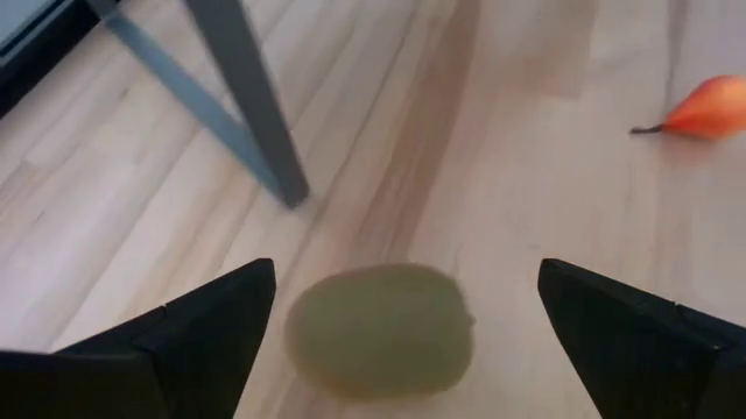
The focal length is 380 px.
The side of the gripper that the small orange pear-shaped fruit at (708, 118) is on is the right.
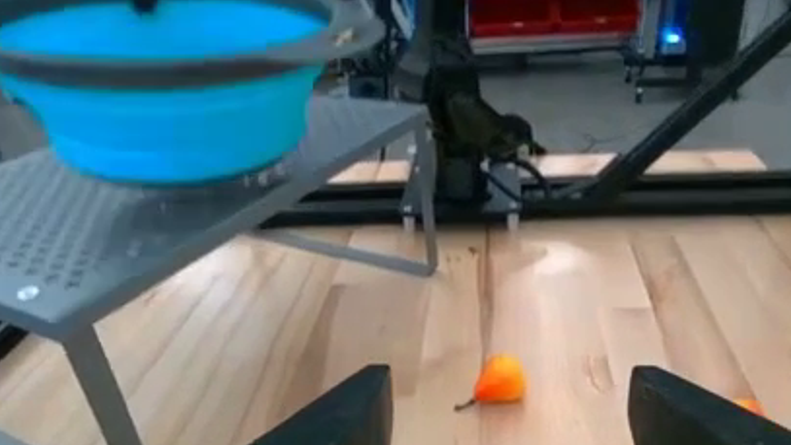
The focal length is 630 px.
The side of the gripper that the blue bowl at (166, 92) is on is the left.
